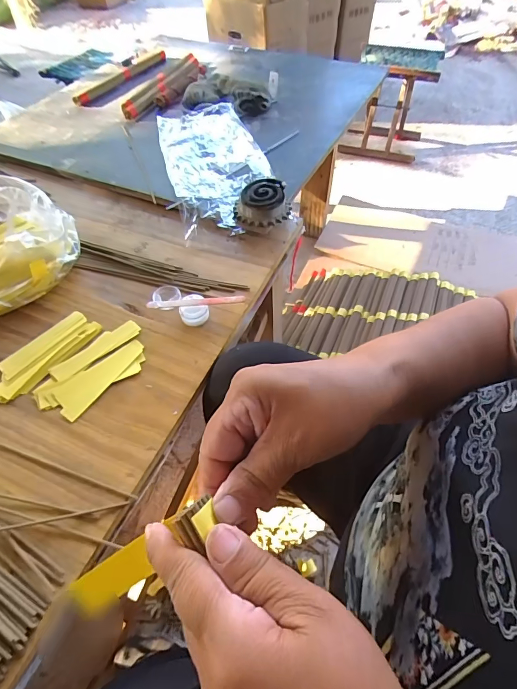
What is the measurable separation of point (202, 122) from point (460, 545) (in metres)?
0.776

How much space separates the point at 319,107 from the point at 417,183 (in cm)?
77.8

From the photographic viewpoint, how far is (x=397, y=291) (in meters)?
0.903

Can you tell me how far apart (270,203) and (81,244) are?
0.295 meters

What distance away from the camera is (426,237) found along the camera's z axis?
1.184 m

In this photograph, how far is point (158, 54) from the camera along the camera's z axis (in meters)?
0.988

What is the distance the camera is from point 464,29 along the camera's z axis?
78.71 inches

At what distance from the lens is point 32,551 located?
1.097ft

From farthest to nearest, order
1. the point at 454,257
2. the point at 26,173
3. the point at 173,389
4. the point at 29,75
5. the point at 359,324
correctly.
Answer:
1. the point at 29,75
2. the point at 454,257
3. the point at 359,324
4. the point at 26,173
5. the point at 173,389

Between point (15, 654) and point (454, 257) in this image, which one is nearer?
point (15, 654)

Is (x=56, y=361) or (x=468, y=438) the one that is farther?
(x=56, y=361)

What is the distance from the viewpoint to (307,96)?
0.840m

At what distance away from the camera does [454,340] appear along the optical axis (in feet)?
0.839

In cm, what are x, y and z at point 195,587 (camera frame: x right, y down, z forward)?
(-2.5, 9.7, 15.2)

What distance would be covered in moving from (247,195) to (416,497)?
0.476 metres

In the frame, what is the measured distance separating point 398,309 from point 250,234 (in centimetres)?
44.9

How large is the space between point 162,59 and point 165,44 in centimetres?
13.6

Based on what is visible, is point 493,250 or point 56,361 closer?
point 56,361

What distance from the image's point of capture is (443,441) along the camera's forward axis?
222 mm

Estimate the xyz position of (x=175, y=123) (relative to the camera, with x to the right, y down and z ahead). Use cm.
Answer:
(-16.3, -43.3, 72.6)

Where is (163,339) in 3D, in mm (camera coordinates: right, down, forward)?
(-120, -6, 471)

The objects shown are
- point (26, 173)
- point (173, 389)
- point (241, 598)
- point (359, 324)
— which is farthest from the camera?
point (359, 324)

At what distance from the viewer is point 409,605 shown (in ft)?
0.620
